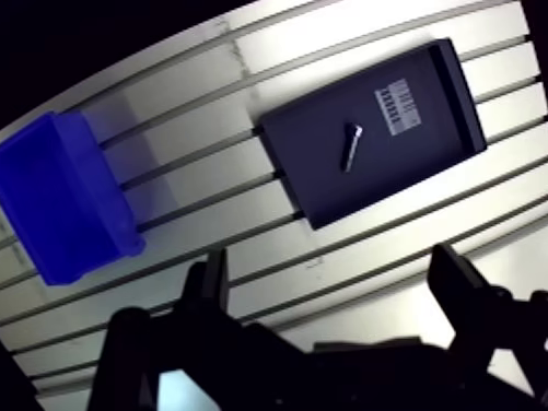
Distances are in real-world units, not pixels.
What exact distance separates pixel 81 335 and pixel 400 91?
1.598 feet

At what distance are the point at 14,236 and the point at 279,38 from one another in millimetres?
392

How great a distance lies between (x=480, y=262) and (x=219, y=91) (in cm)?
36.8

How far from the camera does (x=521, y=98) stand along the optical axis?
0.42m

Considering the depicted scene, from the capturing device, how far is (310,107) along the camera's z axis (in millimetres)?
409

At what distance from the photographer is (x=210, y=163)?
16.92 inches

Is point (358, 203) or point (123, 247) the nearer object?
point (123, 247)

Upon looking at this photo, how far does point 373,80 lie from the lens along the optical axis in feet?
1.32

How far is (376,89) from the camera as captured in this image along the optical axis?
15.97 inches

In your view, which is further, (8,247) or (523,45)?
(8,247)

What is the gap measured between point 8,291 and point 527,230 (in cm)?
68.1

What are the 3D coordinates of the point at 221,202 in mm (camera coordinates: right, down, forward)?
(-56, -3, 444)

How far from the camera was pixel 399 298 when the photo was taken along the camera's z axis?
47.8 centimetres

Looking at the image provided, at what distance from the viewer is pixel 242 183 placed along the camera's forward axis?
443mm

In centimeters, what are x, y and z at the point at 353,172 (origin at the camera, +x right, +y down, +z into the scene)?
(8.3, -3.5, 43.1)

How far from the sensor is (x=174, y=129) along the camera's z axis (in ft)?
1.37

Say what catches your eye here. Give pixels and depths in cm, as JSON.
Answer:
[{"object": "shallow black tray", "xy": [428, 143], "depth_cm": 42.4}, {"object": "bolt", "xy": [352, 145], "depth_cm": 41.2}, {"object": "blue bin", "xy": [57, 199], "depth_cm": 43.1}, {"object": "white label", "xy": [398, 107], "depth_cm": 41.2}]

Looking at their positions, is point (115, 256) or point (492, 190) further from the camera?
point (492, 190)
